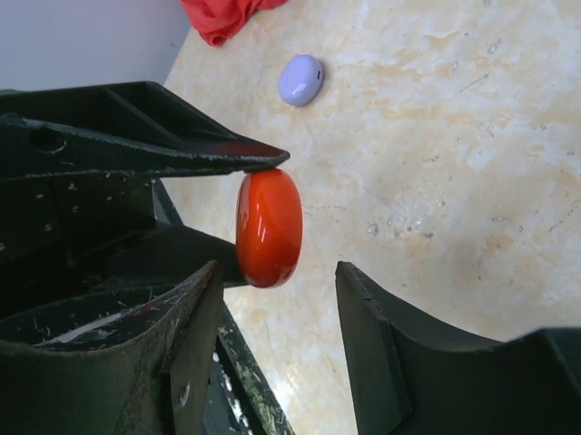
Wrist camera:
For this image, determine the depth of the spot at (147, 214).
Its depth is about 18.9 cm.
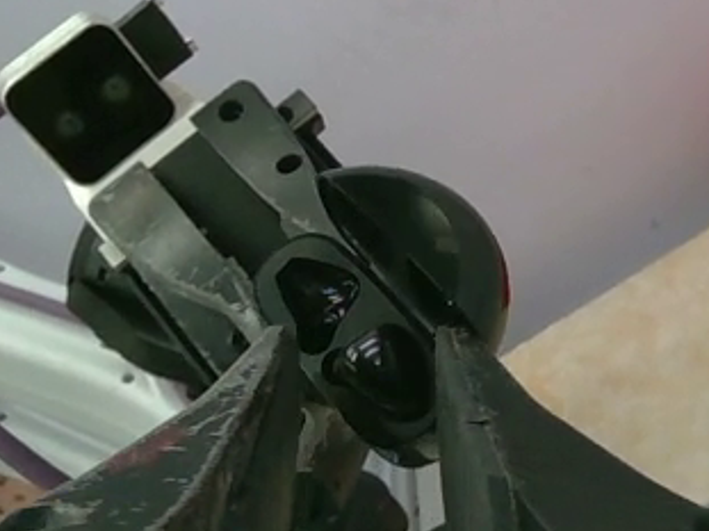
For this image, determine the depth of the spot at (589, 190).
Its depth is about 71.5 cm.
